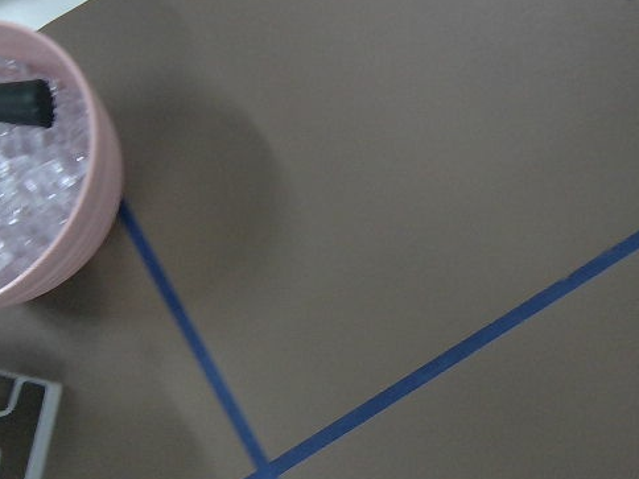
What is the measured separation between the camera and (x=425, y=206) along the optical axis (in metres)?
0.419

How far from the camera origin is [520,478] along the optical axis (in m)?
0.369

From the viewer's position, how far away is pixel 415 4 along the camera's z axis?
45.4cm

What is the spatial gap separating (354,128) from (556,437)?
0.245m

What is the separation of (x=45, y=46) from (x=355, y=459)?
326mm

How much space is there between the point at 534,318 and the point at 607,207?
0.291 feet

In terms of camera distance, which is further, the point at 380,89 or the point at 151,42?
the point at 151,42

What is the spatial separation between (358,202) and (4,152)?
237 millimetres

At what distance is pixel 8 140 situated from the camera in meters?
0.417

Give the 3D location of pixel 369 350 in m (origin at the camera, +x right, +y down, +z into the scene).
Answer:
(0.033, 0.073, 0.405)

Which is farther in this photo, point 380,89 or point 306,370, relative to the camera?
point 380,89

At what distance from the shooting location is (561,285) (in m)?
0.389

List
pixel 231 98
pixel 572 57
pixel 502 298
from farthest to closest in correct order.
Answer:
1. pixel 231 98
2. pixel 572 57
3. pixel 502 298

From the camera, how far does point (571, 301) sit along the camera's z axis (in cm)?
38.6

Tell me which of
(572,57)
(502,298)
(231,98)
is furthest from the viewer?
(231,98)

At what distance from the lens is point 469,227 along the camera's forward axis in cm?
40.9

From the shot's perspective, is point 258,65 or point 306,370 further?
point 258,65

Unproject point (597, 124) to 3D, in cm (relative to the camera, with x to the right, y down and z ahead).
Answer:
(18.9, -7.8, 40.7)

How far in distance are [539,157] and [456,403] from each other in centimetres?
17.3

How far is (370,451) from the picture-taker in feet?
1.282

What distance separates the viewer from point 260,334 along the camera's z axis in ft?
1.385

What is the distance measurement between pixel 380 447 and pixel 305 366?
0.071 metres

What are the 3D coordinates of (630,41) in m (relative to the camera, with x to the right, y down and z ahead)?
(0.217, -0.139, 0.415)
